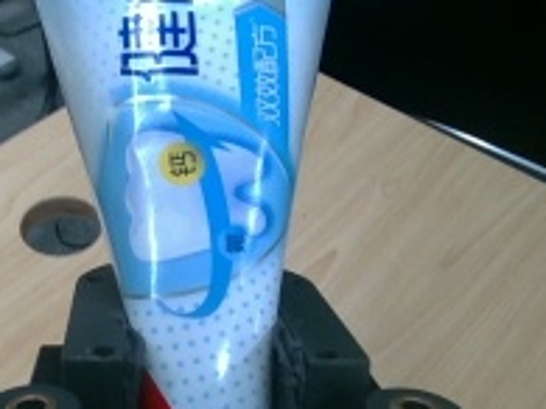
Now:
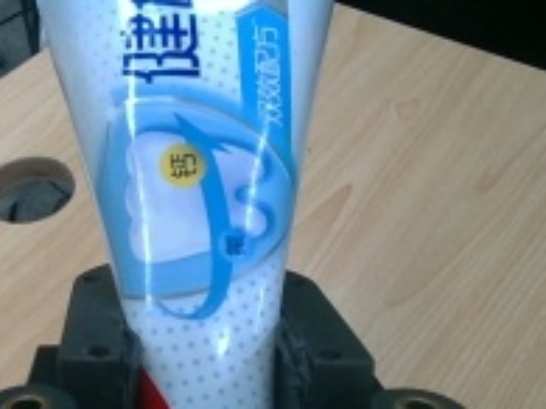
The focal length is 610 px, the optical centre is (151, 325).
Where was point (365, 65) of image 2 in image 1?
[358, 144]
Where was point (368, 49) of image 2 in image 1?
[362, 128]
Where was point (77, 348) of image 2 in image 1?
on the gripper
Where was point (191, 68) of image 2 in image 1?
moved
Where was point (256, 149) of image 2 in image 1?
moved
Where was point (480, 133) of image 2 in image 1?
[448, 215]
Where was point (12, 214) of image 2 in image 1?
[45, 245]
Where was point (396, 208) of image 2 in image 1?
[371, 275]
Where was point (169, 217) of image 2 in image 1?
moved
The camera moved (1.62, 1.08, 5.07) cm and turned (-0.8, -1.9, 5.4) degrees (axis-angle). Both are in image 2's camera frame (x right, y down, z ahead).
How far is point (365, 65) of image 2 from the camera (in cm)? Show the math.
Match in image 1: (358, 144)
Lens distortion: small
With the camera's turn undone = (358, 144) rotated by (0.8, 1.9, -5.4) degrees = (363, 113)
Parallax in y = 113 − 65 = 48 px
Pixels from centre = 113 − 325 = -212 px
Depth = (focal length × move down − pixels from centre × move ahead) / parallax = (610 × 1.08 − (-212) × 5.07) / 48 = (658.8 − (-1074.84)) / 48 = 1733.64 / 48 = 36.1 cm
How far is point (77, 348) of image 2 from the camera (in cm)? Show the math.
Match in image 1: it moves with the camera, so can't triangulate
Depth by eye ≈ 8.2 cm
